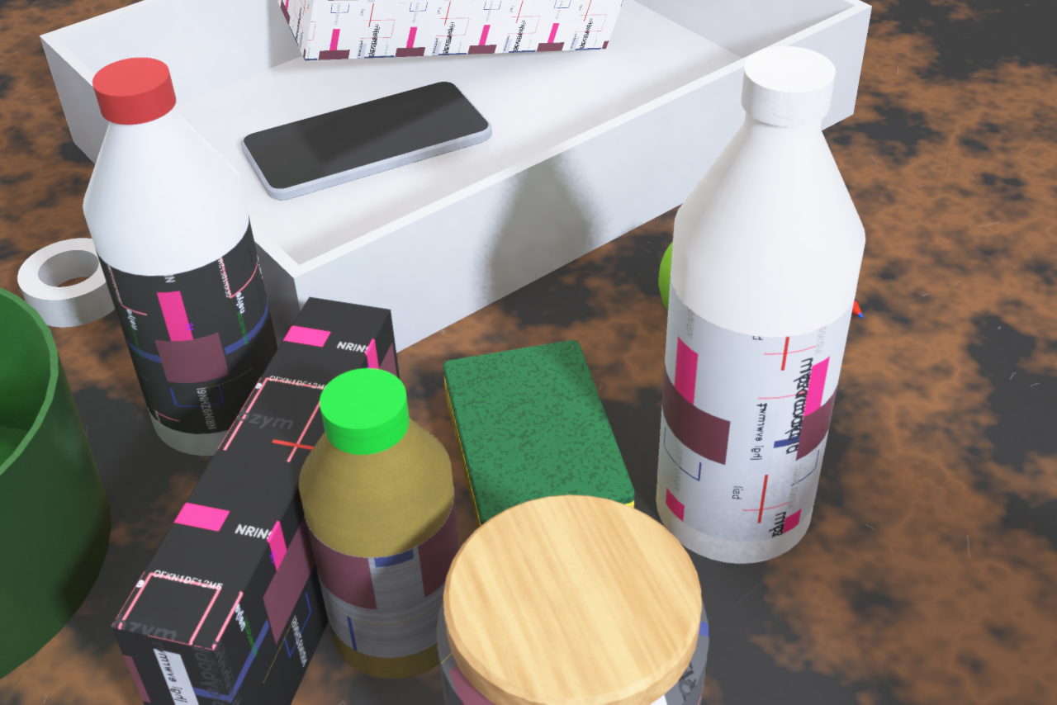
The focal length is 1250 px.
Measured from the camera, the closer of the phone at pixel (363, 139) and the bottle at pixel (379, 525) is the bottle.
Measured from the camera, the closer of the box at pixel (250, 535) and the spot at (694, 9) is the box at pixel (250, 535).
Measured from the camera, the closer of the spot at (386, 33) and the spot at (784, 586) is the spot at (784, 586).
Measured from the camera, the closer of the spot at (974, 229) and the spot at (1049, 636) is the spot at (1049, 636).
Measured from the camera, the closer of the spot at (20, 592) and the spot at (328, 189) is the spot at (20, 592).
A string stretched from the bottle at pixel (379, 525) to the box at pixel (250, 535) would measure 1.9 inches.
